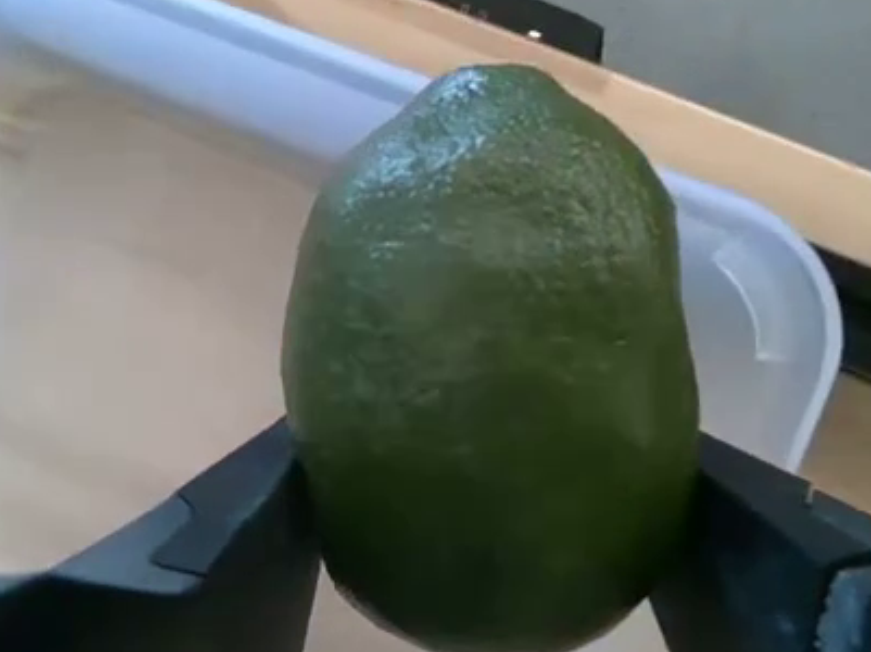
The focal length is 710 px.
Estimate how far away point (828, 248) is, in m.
0.141
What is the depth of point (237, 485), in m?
0.075
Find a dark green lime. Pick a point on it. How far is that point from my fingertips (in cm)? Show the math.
Where the fingertips would meet: at (486, 433), depth: about 10.9 cm
Dark green lime: at (494, 355), depth: about 7.3 cm
Forward = object depth - fingertip depth = 7.3 - 10.9 = -3.6 cm
Right of the fingertips: about -0.3 cm
Down from the fingertips: about -1.4 cm
Straight-line distance = sqrt(forward^2 + right^2 + down^2) = sqrt((-3.6)^2 + (-0.3)^2 + (-1.4)^2) = 3.9 cm
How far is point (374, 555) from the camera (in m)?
0.080
